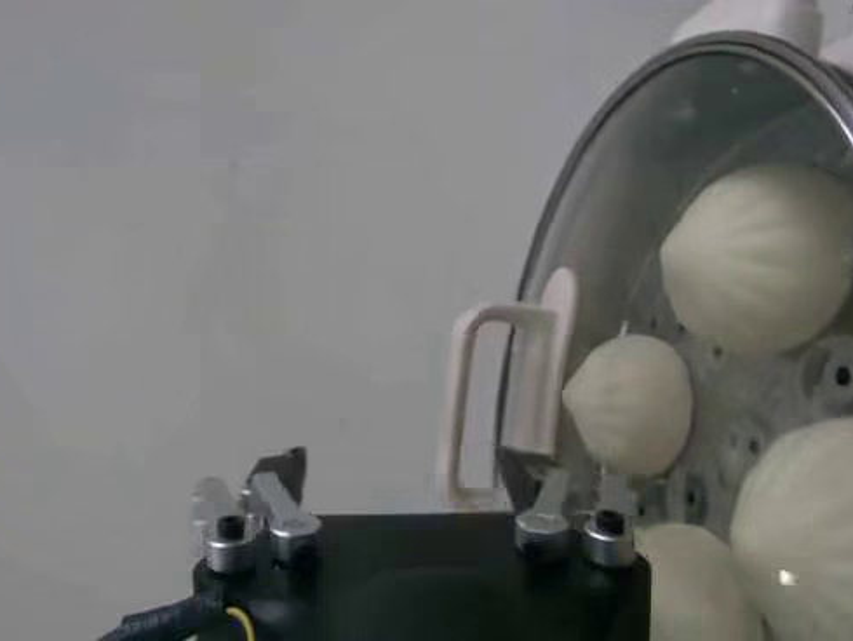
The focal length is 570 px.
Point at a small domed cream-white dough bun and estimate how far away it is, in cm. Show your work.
Location: (759, 258)
Edge pixels: (748, 355), (767, 166)
Span in pixels = √((767 − 748)² + (355 − 166)²) = 190 px
Real span ≈ 7.3 cm
Distance = focal length × real span / span in pixels = 570 × 7.3 / 190 = 21.9 cm
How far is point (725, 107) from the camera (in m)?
0.225
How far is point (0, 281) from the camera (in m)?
0.531
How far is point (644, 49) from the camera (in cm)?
55.3
